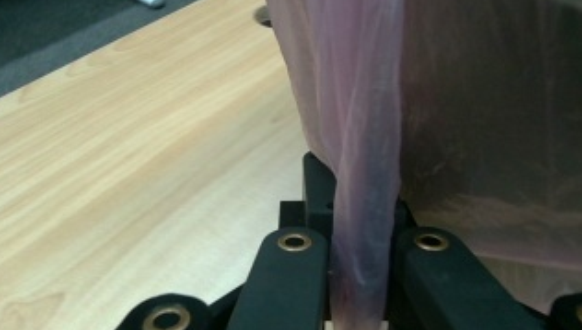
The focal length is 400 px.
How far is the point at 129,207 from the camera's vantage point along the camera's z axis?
0.819ft

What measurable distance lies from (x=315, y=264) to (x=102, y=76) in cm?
32.4

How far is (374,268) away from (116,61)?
33.7 cm

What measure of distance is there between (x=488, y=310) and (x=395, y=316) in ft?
0.09

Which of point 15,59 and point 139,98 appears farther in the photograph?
point 15,59

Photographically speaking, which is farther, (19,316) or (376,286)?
(19,316)

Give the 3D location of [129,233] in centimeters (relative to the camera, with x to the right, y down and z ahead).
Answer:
(-9.4, 4.0, 23.7)

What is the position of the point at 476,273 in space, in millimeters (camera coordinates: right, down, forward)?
(31, 18, 66)

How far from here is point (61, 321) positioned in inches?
7.99

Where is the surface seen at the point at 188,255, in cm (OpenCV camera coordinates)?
(-5.8, 5.1, 22.7)

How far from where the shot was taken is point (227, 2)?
16.73 inches

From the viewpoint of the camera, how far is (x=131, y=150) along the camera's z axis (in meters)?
0.28

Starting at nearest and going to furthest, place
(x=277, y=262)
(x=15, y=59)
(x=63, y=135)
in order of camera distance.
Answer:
(x=277, y=262) < (x=63, y=135) < (x=15, y=59)

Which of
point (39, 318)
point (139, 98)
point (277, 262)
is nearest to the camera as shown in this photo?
point (277, 262)

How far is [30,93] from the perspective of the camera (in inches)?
12.71

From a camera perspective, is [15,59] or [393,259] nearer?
[393,259]

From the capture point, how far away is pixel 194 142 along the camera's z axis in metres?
0.29

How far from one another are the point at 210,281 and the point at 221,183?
0.07 metres

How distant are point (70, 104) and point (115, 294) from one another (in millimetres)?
172

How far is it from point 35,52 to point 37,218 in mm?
1515

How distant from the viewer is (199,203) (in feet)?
0.82

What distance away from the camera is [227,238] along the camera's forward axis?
234 mm

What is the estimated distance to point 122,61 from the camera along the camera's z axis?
13.87 inches
